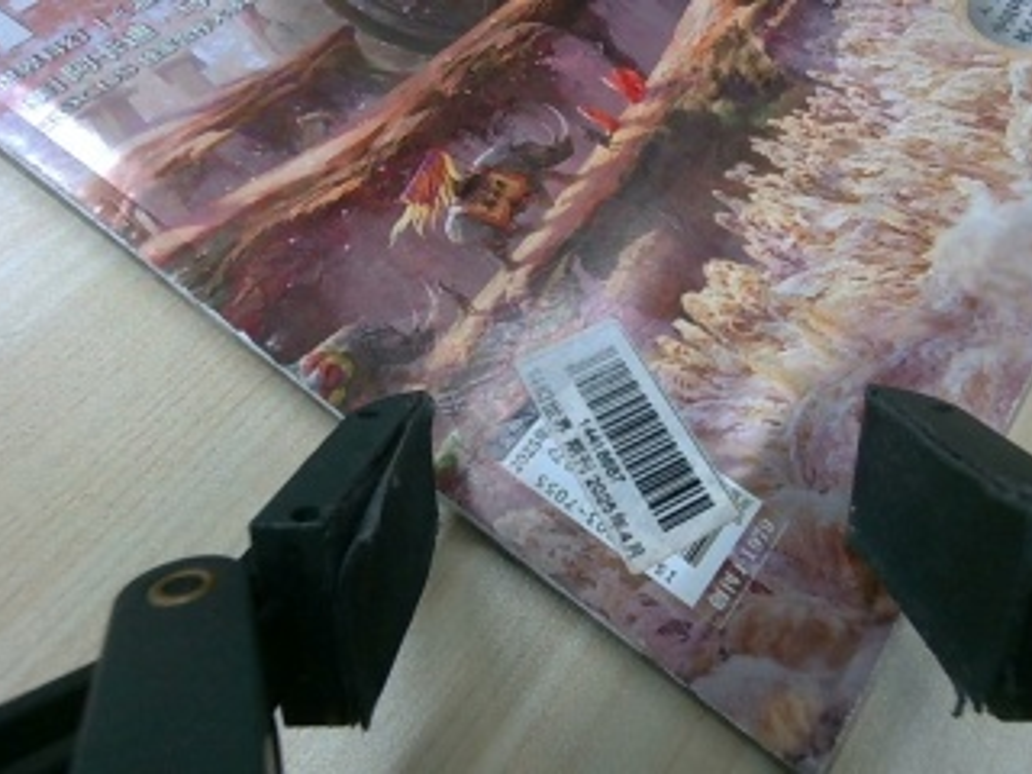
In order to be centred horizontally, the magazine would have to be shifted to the left.
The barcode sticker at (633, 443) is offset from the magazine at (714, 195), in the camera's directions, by 1.7 centimeters left, 4.7 centimeters down and 2.4 centimeters back.
